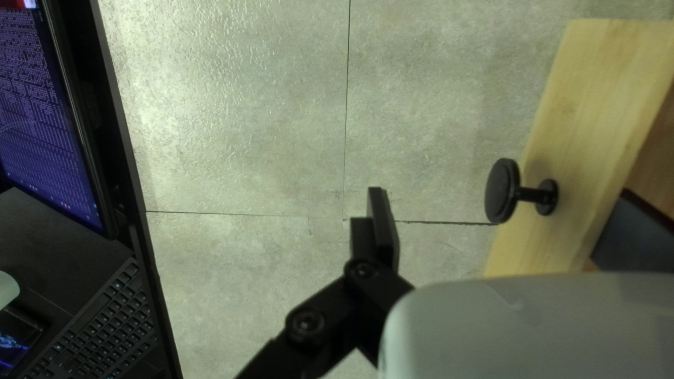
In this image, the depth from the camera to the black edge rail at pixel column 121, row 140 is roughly 11.7 in.
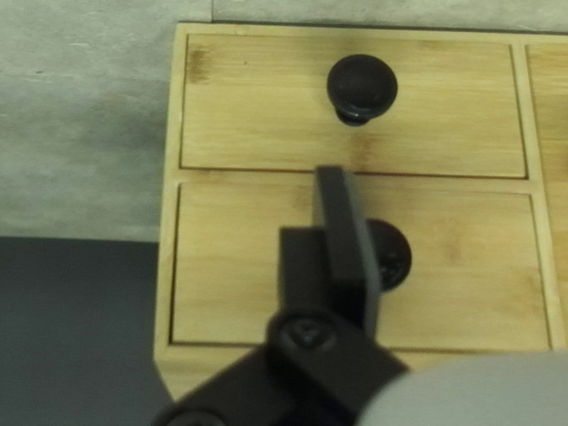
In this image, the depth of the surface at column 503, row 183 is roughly 13.4 in.
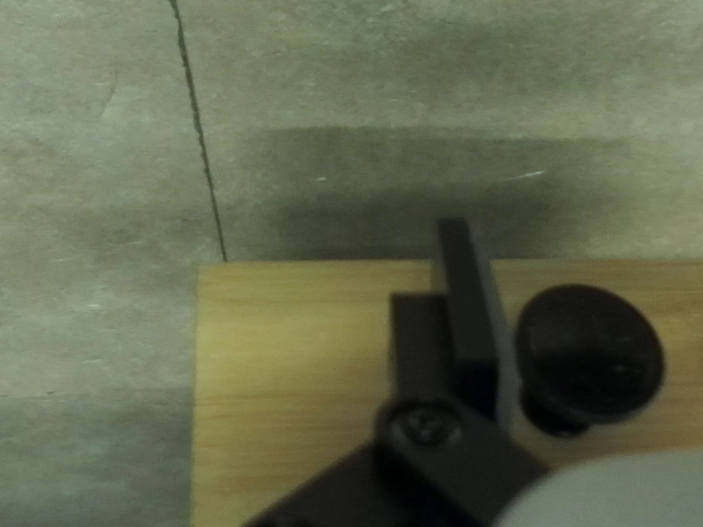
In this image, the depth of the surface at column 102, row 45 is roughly 10.5 in.
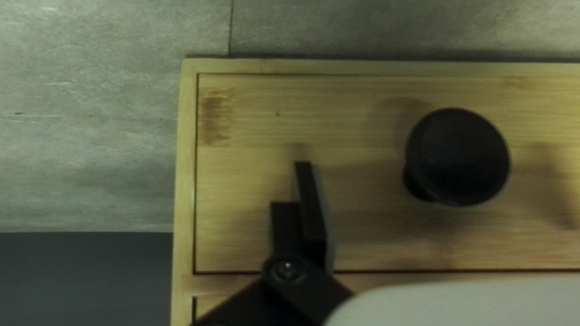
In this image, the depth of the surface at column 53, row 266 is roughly 20.0 in.
